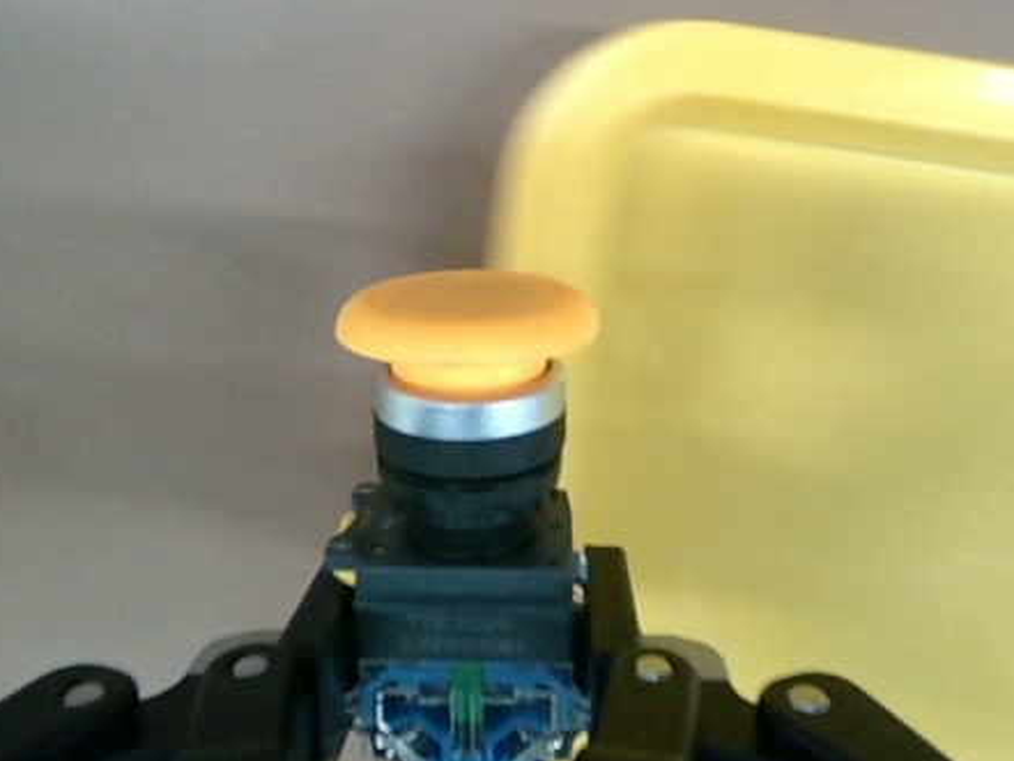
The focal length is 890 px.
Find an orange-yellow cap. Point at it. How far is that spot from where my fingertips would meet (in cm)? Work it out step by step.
Where the fingertips would meet: pixel (483, 598), depth ≈ 16.4 cm
Orange-yellow cap: pixel (470, 325), depth ≈ 13.2 cm
Forward = object depth - fingertip depth = 13.2 - 16.4 = -3.2 cm
Right of the fingertips ≈ 0.0 cm
Down from the fingertips ≈ -5.2 cm
Distance = √(forward² + right² + down²) = √((-3.2)² + 0.0² + (-5.2)²) = 6.1 cm
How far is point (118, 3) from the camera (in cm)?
20.1
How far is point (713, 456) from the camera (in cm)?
23.2
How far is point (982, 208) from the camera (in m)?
0.212
